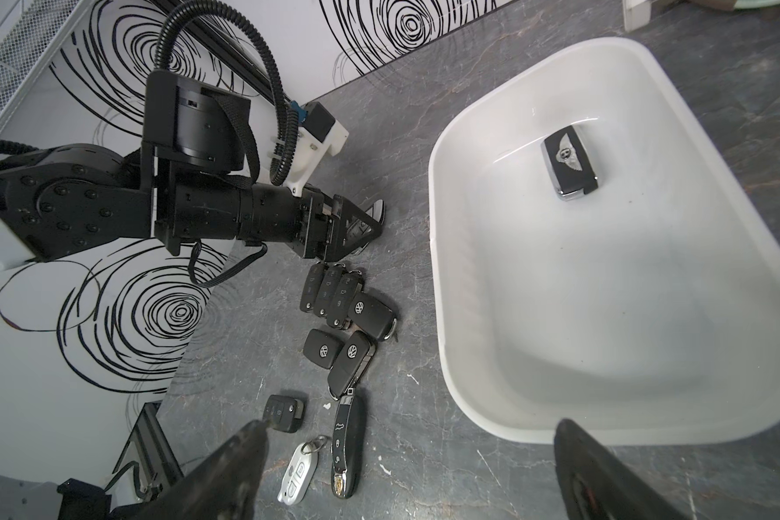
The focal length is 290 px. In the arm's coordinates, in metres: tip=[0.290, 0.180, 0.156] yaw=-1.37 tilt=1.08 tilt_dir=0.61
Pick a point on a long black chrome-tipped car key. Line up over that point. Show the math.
Long black chrome-tipped car key: pixel (351, 282)
Where the gripper would land: (509, 424)
Offset right in the picture ≈ -0.189 m
Offset up in the picture ≈ 0.139 m
Picture right, in the arm's axes = (cos(yaw), sin(yaw)) = (cos(-1.37), sin(-1.37)) = (0.199, -0.980)
Picture up, in the arm's axes = (-sin(yaw), cos(yaw)) = (0.980, 0.199)
Move = offset right * picture right + offset up * picture up = -0.189 * (0.199, -0.980) + 0.139 * (0.980, 0.199) = (0.099, 0.213) m
Goal = tip + move = (0.290, 0.180) + (0.099, 0.213) = (0.389, 0.393) m
Distance to move = sqrt(0.099^2 + 0.213^2) = 0.235 m
Lined up before the move (within 0.02 m)? 0.235 >= 0.02, so no
